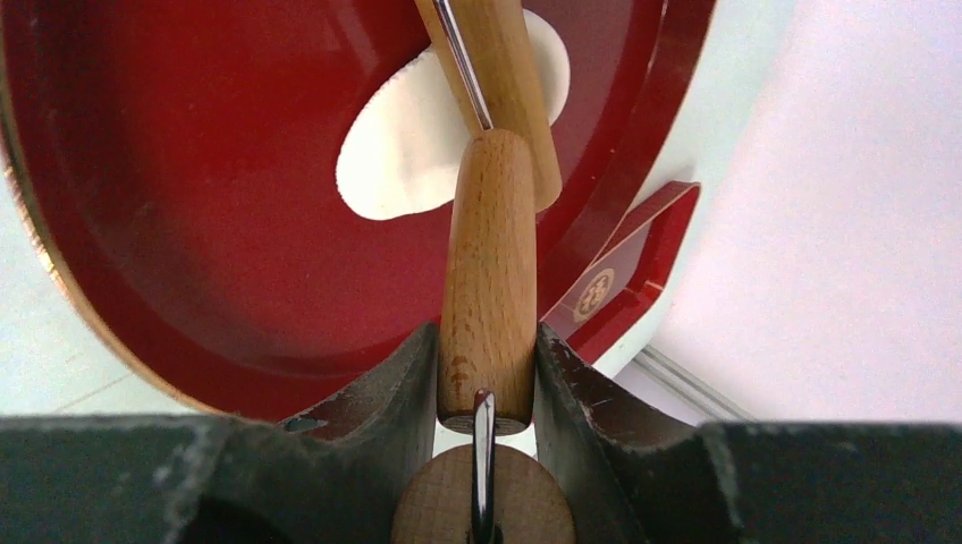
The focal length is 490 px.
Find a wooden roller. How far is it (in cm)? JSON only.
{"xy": [489, 312], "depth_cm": 12.0}
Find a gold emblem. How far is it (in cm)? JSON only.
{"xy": [596, 291], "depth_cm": 43.0}
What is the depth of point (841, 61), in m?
0.418
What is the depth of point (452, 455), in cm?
9.1
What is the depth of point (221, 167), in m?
0.144
